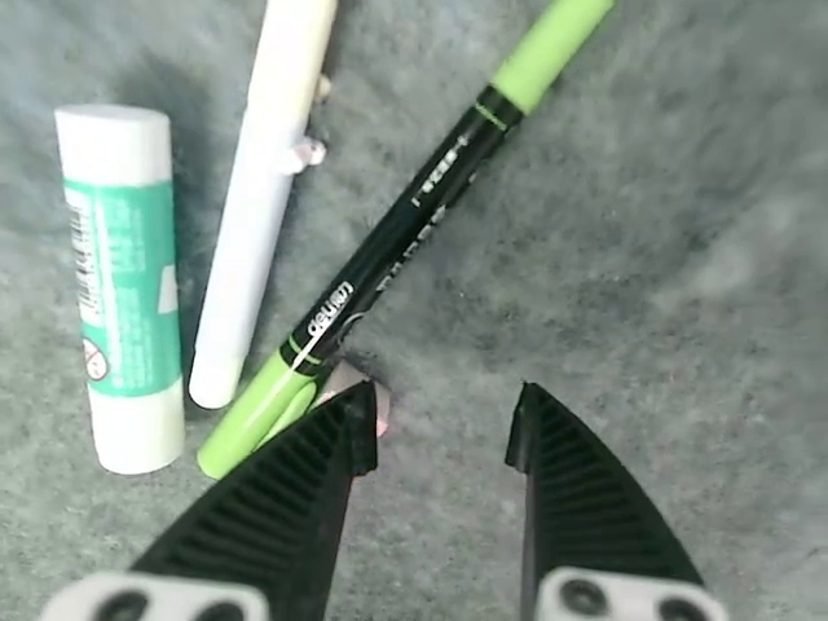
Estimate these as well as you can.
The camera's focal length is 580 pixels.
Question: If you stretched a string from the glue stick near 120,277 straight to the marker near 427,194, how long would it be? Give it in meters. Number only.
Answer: 0.068

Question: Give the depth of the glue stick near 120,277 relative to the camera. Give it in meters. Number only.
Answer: 0.125

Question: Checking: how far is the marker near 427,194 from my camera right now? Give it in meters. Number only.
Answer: 0.126

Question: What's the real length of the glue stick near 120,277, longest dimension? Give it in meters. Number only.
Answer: 0.086

